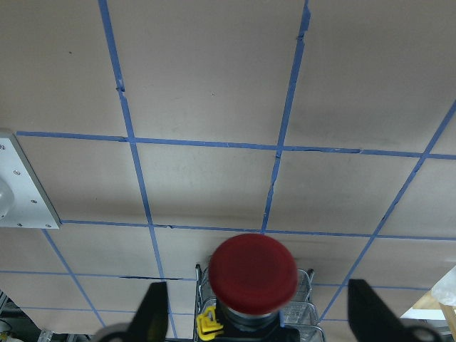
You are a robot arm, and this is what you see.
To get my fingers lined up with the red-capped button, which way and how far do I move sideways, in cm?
left 0.2
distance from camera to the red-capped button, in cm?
14.8
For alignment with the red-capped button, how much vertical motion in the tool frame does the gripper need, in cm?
up 1.6
